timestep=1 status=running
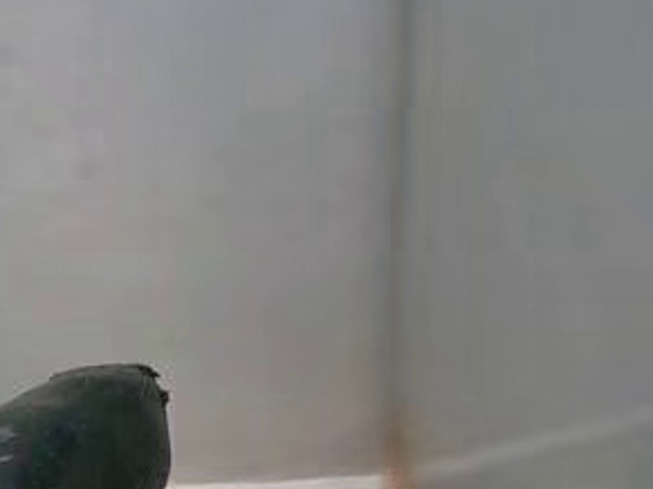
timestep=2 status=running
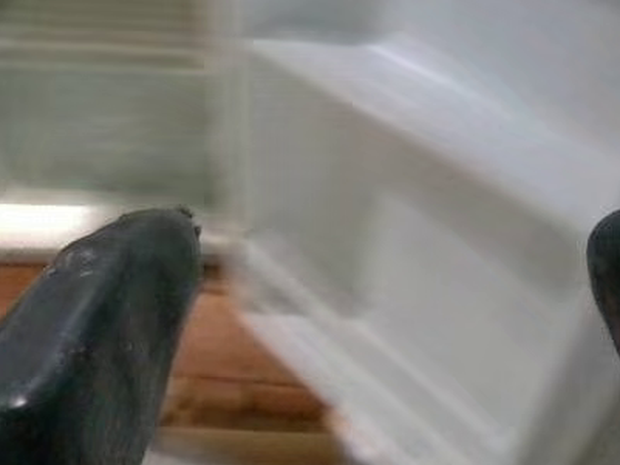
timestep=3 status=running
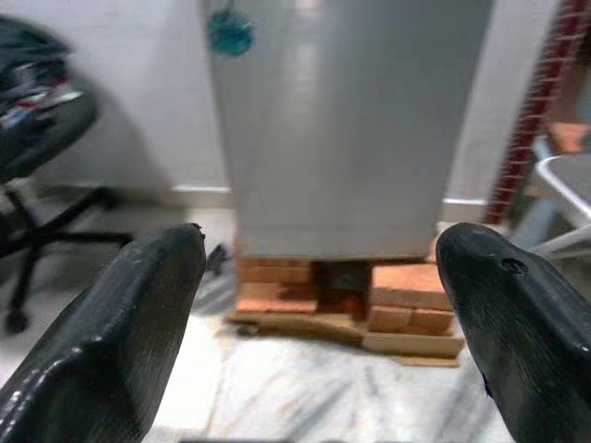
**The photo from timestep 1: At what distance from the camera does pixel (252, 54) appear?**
~24.4 inches

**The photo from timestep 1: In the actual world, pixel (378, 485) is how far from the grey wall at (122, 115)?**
~17.0 inches

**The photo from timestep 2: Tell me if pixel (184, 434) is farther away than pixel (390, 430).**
Yes

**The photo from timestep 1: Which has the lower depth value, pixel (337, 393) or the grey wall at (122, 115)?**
The grey wall at (122, 115)

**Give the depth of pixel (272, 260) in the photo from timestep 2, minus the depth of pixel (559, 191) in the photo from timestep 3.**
-6.6 inches

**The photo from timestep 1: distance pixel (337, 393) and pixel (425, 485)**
~6.4 inches

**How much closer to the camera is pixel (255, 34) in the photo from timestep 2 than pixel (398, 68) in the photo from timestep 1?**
5.9 inches

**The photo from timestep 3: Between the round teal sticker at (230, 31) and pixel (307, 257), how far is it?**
~19.6 inches

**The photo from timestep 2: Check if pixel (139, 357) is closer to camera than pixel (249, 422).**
Yes

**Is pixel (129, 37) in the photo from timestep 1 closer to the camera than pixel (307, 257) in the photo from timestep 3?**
Yes

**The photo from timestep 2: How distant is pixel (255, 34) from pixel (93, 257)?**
~16.7 inches

